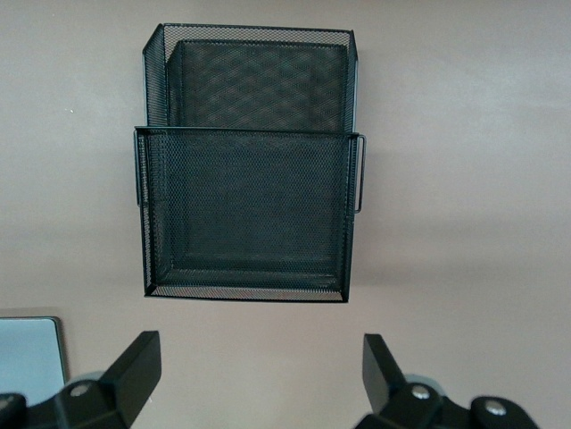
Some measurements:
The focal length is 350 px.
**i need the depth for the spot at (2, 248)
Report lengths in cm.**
55.7 cm

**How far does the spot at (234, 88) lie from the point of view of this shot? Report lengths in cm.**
50.9 cm

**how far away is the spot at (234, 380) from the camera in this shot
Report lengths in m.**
0.596 m

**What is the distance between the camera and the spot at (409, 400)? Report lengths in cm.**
10.1 cm

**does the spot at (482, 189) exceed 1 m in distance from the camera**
No

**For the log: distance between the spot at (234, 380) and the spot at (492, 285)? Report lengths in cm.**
46.1 cm

